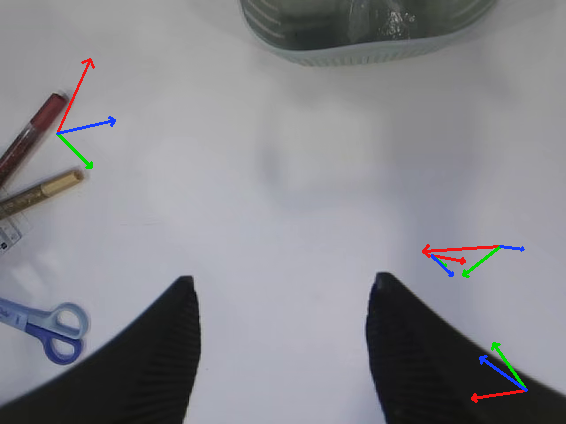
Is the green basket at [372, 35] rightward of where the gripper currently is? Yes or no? Yes
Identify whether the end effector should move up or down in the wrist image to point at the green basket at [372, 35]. In the picture, up.
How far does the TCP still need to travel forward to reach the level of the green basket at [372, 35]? 24.5 cm or so.
